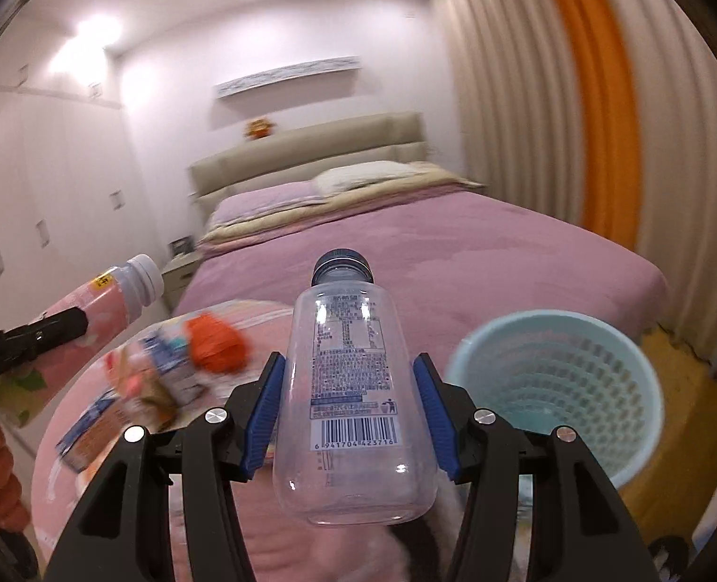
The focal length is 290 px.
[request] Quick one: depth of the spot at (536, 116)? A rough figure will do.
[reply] Approximately 4 ft.
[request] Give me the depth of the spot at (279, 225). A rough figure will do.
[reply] Approximately 5 ft.
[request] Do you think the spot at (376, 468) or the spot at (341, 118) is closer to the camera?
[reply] The spot at (376, 468).
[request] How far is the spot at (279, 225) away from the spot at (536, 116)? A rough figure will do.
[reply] Approximately 6 ft.
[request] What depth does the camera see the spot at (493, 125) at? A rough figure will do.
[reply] Approximately 6 ft.
